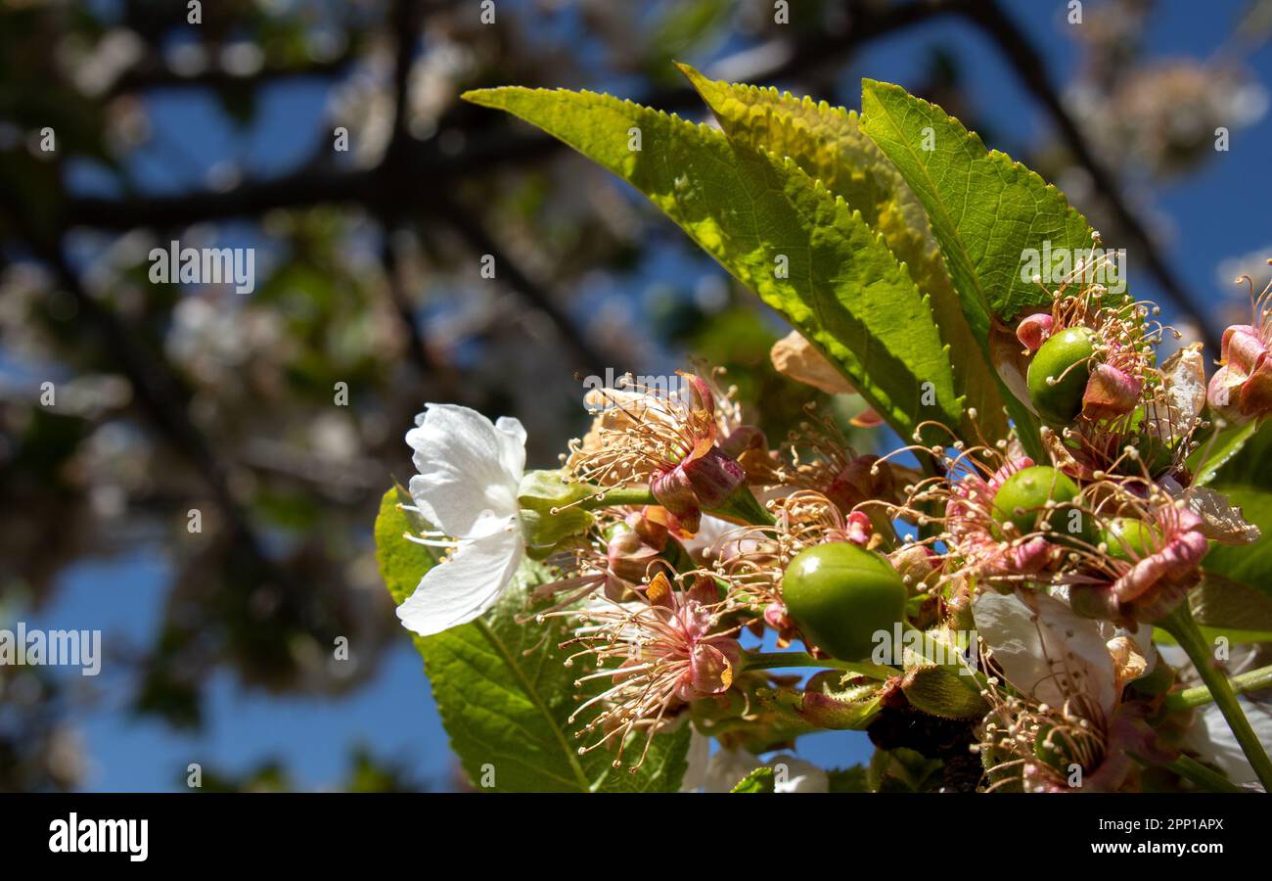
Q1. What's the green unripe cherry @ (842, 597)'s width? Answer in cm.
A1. approximately 1.0 centimetres

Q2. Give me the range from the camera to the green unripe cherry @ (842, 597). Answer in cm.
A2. approximately 14.6 centimetres

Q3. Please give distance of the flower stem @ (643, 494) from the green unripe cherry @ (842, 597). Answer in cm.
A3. approximately 2.7 centimetres

